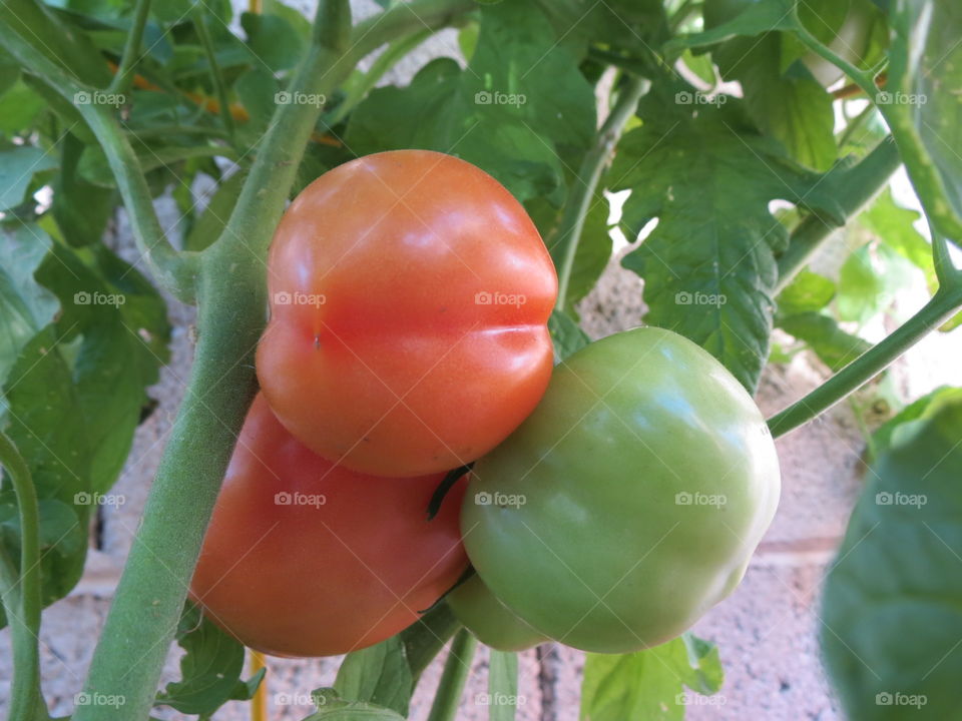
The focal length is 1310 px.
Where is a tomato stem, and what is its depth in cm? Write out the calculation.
Pixel: (589, 183)
Edge pixels: (555, 307), (633, 75)
Size in the image = √((633 - 555)² + (307 - 75)²) = 245 px
Physical size ≈ 7.7 cm
Depth = focal length × physical size / size in the image = 1310 × 7.7 / 245 = 41.2 cm
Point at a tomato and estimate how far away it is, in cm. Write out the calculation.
Pixel: (407, 315)
Edge pixels: (386, 475), (425, 153)
Size in the image = √((425 - 386)² + (475 - 153)²) = 324 px
Physical size ≈ 6.9 cm
Depth = focal length × physical size / size in the image = 1310 × 6.9 / 324 = 27.9 cm
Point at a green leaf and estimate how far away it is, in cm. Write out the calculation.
Pixel: (707, 226)
Edge pixels: (665, 88), (750, 389)
Size in the image = √((750 - 665)² + (389 - 88)²) = 313 px
Physical size ≈ 8.5 cm
Depth = focal length × physical size / size in the image = 1310 × 8.5 / 313 = 35.6 cm
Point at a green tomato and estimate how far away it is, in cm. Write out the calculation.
Pixel: (623, 496)
Edge pixels: (524, 619), (726, 370)
Size in the image = √((726 - 524)² + (619 - 370)²) = 321 px
Physical size ≈ 7.1 cm
Depth = focal length × physical size / size in the image = 1310 × 7.1 / 321 = 29.0 cm
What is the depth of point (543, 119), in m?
0.35
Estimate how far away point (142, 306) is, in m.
0.51
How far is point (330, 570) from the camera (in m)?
0.32
